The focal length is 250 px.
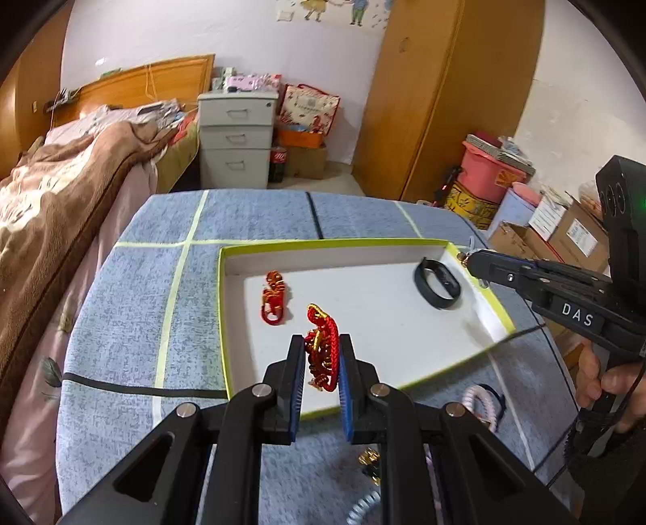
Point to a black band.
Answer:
(437,284)

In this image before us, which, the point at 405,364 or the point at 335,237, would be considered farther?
the point at 335,237

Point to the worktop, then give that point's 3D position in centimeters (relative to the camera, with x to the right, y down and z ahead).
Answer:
[250,218], at (-8.6, -7.5, 29.9)

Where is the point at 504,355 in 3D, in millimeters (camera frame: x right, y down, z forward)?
(213, 89, 216)

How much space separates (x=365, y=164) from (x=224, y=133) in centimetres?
89.8

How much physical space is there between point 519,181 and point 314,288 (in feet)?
3.84

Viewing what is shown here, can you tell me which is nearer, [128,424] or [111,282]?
[128,424]

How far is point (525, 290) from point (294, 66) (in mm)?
1728

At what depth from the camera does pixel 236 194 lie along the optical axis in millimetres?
334

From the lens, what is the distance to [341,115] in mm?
1450

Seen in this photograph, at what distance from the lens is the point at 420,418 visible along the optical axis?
6.4cm

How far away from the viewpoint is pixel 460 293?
24.9cm

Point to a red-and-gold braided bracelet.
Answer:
(273, 299)

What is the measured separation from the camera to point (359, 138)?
60.19 inches

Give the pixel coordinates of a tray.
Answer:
[363,241]

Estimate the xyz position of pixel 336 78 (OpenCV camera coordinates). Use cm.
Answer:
(11.8, -131.4, 124.3)

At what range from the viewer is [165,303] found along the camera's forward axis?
0.19m

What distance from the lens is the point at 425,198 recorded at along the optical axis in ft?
3.58

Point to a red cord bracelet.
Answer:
(321, 347)

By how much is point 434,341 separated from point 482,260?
98mm

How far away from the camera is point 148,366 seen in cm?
14.9

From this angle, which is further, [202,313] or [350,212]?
[350,212]
